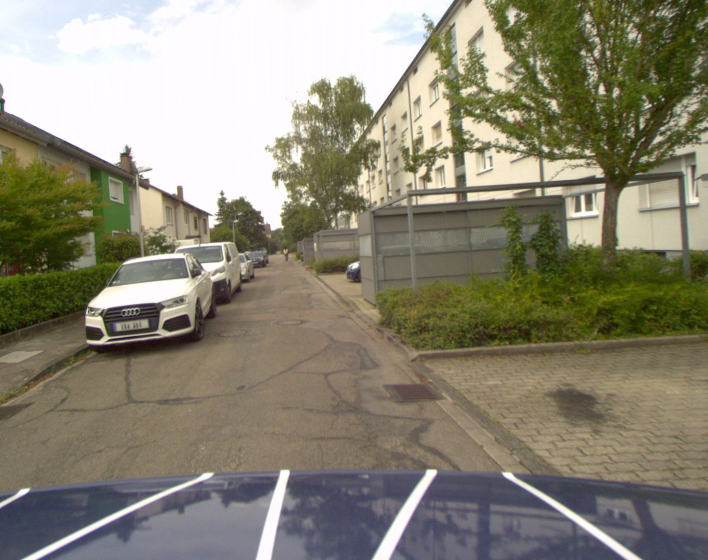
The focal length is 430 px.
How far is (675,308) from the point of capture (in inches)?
263

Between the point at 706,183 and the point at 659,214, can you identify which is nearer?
the point at 706,183

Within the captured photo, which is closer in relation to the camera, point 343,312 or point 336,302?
point 343,312

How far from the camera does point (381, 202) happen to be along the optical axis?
45.5m

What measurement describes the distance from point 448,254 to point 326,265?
13.0 metres

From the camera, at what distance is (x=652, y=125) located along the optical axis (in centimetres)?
707

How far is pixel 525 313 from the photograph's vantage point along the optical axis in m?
6.77

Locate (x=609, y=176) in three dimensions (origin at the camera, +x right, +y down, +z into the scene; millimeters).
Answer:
(3502, -1493, 6742)

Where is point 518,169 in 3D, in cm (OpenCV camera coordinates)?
(682, -481, 1988)

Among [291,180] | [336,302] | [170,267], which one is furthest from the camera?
[291,180]

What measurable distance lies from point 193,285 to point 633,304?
7.05 m

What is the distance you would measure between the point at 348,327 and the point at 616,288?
4.44 metres

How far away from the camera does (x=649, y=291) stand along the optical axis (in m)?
7.32

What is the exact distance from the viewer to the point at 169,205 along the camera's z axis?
32.8 metres

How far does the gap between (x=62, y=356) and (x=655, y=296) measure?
9284 mm

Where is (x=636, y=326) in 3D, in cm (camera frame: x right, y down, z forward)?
(367, 59, 658)

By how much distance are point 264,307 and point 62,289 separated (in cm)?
503

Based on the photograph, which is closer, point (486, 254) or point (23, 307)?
point (23, 307)

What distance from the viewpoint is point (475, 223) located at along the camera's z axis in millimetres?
10391

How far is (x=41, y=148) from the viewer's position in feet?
46.4

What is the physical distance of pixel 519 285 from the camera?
7.28m

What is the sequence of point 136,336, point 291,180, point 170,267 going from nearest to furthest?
point 136,336 → point 170,267 → point 291,180

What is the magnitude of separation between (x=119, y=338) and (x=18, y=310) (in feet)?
9.81
